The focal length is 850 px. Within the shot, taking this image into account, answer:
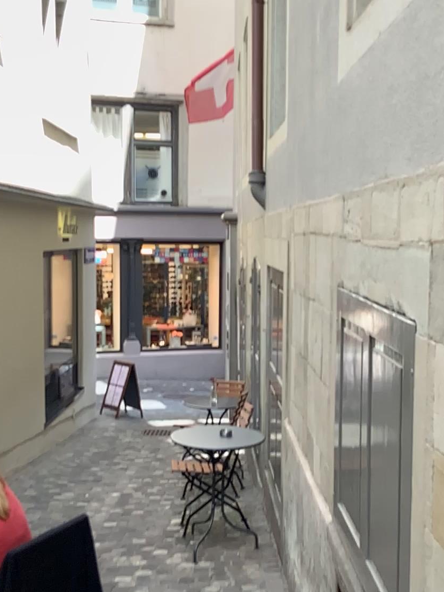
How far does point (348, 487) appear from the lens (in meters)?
2.76

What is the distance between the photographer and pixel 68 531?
2.62 m

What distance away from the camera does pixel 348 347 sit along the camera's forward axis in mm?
2825

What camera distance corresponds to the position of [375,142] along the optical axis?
2.43m

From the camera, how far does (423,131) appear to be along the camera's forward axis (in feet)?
6.18

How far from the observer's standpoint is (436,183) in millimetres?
1773

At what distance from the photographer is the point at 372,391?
2.41 metres

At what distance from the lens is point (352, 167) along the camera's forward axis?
2.80 m
